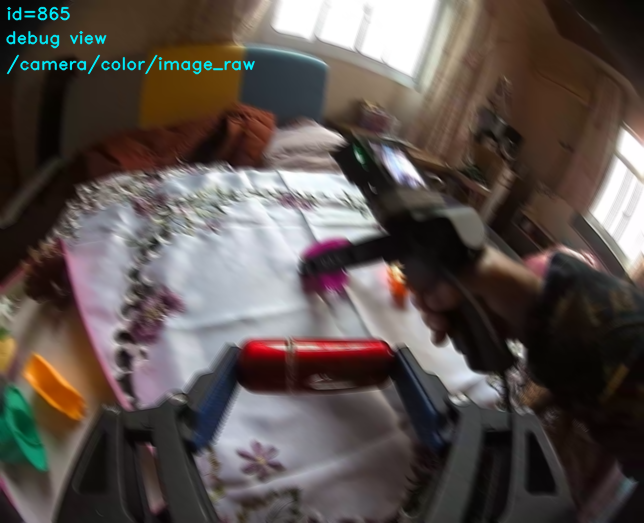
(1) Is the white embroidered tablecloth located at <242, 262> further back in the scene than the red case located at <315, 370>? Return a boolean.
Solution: true
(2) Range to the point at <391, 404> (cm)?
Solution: approx. 18.0 cm
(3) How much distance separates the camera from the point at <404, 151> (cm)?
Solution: approx. 20.0 cm
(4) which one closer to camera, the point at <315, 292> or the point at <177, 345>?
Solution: the point at <177, 345>
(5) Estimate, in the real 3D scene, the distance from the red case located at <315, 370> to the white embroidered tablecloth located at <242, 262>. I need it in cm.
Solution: approx. 18.9 cm
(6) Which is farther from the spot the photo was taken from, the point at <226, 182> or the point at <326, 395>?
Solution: the point at <226, 182>
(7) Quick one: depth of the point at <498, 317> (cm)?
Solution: approx. 15.4 cm
